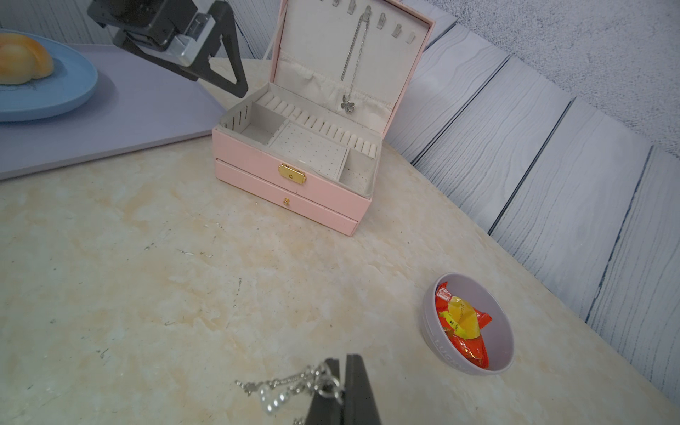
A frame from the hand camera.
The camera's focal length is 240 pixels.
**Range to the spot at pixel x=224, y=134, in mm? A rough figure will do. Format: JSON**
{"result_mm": 301}

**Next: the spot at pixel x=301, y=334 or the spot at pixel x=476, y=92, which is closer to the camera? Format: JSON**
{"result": "spot at pixel x=301, y=334"}

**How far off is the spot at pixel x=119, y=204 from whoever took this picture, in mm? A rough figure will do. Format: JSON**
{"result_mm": 288}

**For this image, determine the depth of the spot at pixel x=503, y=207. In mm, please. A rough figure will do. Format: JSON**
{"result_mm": 480}

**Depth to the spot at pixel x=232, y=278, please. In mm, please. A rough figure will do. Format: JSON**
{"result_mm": 279}

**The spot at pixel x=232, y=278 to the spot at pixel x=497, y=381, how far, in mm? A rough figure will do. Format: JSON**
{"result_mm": 363}

